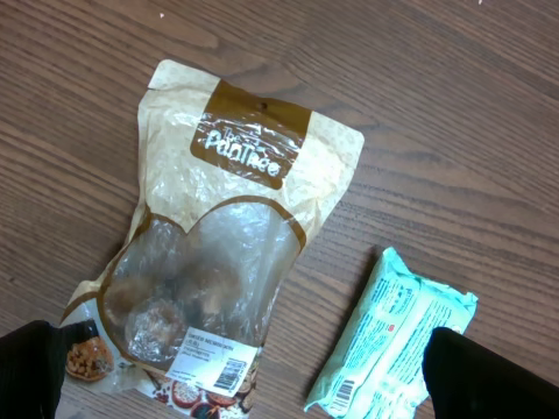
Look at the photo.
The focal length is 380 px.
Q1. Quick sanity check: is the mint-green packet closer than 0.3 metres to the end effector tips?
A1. Yes.

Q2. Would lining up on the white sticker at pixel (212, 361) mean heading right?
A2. No.

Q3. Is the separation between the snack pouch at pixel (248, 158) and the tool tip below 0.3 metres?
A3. Yes.

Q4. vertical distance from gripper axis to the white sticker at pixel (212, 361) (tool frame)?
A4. You need 0.116 metres down.

